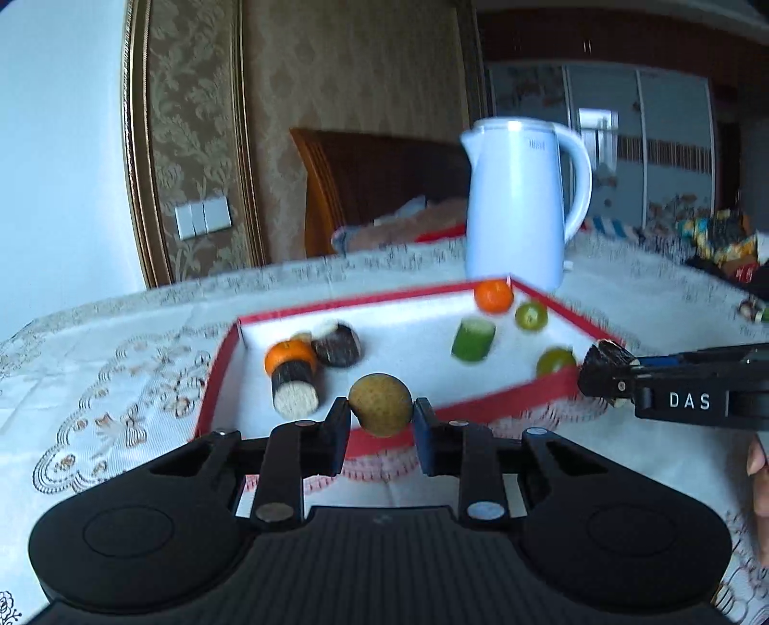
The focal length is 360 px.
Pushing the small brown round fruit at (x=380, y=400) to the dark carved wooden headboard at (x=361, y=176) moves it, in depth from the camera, farther
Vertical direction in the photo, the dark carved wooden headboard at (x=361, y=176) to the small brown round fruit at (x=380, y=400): down.
